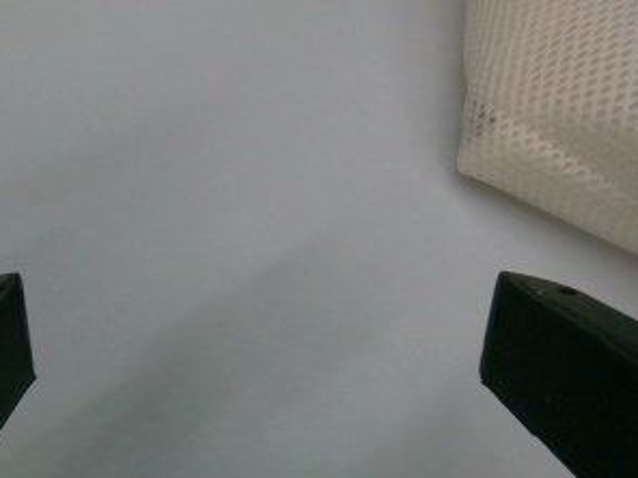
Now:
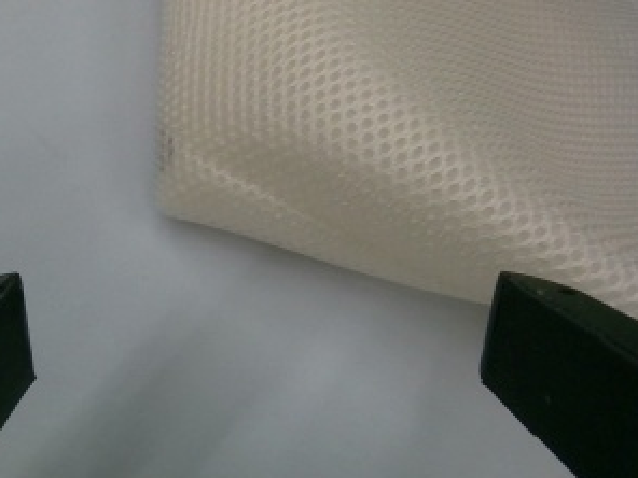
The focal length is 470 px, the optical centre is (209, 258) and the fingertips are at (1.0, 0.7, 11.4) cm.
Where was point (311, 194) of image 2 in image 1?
[632, 172]
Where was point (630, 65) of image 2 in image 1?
out of view
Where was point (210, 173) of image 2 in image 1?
[531, 143]
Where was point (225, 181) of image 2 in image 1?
[543, 152]
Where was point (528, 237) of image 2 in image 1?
out of view
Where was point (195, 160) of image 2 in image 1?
[517, 130]
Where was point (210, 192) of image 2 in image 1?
[526, 160]
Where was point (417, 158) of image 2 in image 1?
out of view
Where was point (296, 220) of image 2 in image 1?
[605, 194]
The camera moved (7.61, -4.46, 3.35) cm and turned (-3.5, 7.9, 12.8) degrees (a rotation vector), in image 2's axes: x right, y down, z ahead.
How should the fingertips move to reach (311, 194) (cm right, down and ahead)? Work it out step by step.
In image 1: (632, 172)
Lens distortion: small
Without the rotation = (632, 172) rotated by (3.5, -7.9, -12.8) degrees = (505, 75)
Shift in x = 505 - 311 = 194 px
Pixels from centre = 505 - 209 = 296 px
Depth = (focal length · move right - pixels from centre · move ahead) / shift = (470 · 7.61 - 296 · 3.35) / 194 = (3576.7 - 991.6) / 194 = 2585.1 / 194 = 13.3 cm
Right of the camera = (x - centre x) · depth / focal length = (311 - 209) · 13.3 / 470 = 2.9 cm
Down from the camera = (y - centre y) · depth / focal length = (194 - 258) · 13.3 / 470 = -1.8 cm
Offset = (right, down, depth) - fingertips = (2.9, -1.8, 13.3) - (1.0, 0.7, 11.4) = (1.9, -2.5, 1.9) cm
If I closed now, would that point be between the fingertips? no
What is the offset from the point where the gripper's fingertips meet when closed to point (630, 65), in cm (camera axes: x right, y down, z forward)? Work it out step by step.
In image 1: out of view, so can't triangulate
Estimated depth ≈ 23.9 cm
Right of the camera ≈ 21.6 cm
Down from the camera ≈ -9.9 cm
Offset = (right, down, depth) - fingertips = (21.6, -9.9, 23.9) - (1.0, 0.7, 11.4) = (20.6, -10.6, 12.5) cm
If I closed now, would that point be between the fingertips? no
